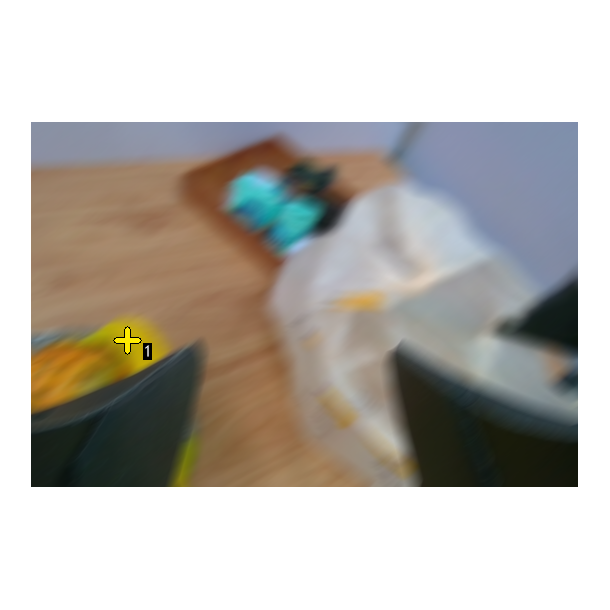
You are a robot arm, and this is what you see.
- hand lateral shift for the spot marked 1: Left by 18.2 centimeters.
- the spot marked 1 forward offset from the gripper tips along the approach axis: 12.5 centimeters.
